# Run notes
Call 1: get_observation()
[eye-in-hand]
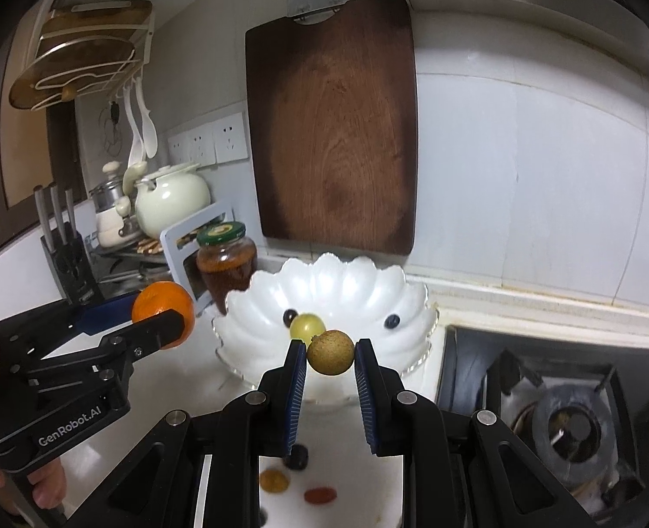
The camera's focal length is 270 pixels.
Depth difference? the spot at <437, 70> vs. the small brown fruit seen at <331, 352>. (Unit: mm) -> 149
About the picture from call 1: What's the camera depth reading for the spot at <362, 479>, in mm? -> 191
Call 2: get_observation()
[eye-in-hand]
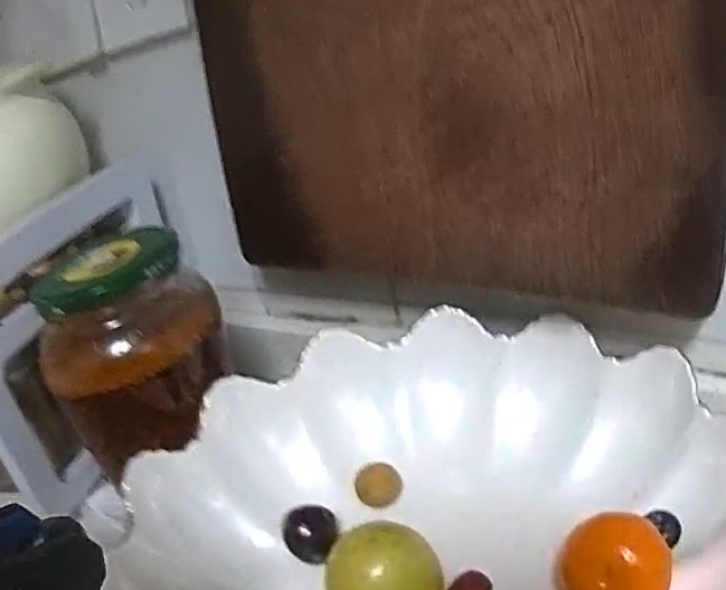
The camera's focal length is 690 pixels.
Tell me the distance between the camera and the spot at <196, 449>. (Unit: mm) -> 323
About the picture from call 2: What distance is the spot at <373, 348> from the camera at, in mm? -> 365
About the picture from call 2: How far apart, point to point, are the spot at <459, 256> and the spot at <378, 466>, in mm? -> 110
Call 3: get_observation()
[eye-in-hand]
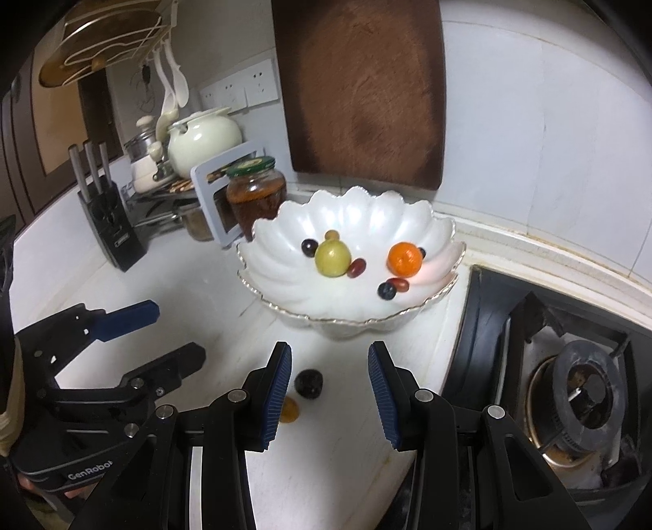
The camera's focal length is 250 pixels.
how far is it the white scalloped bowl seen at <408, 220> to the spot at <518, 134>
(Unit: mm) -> 227
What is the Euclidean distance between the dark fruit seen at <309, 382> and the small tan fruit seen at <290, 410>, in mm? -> 31
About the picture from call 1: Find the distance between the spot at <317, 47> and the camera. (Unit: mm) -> 291
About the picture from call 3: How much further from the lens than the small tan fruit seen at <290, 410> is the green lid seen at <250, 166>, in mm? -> 145
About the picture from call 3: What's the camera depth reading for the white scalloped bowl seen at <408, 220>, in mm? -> 375
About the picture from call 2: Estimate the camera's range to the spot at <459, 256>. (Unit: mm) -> 333
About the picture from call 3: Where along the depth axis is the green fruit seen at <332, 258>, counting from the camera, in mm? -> 316
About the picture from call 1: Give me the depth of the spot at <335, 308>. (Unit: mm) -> 425
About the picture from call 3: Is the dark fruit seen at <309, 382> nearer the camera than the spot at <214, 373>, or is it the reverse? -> dark fruit seen at <309, 382>
